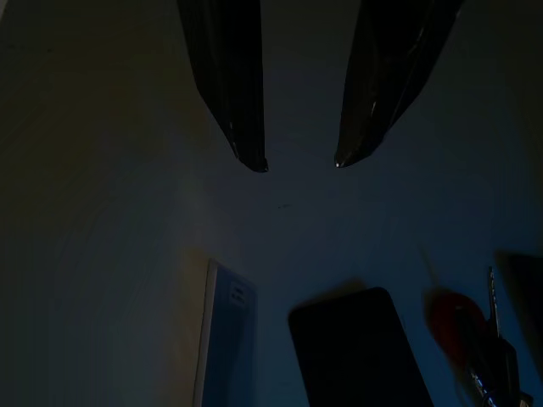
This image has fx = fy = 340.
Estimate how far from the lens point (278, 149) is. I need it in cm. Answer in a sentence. The scene depth at point (278, 149) is 8.2 centimetres.
